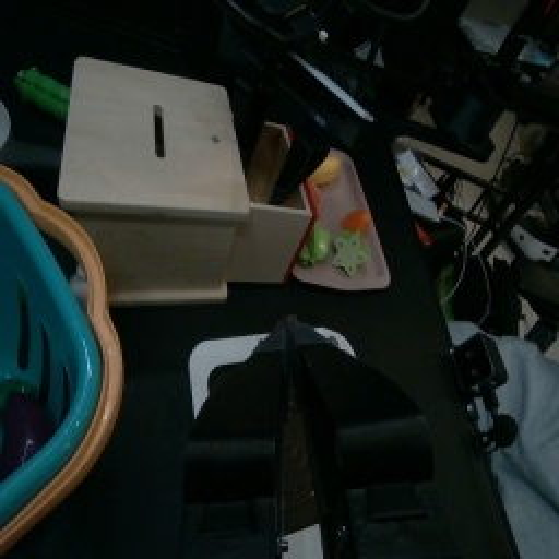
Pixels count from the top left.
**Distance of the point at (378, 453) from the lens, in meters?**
0.071 meters.

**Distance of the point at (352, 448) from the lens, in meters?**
0.071 meters.

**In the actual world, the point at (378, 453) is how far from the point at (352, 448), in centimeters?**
0.6 centimeters.

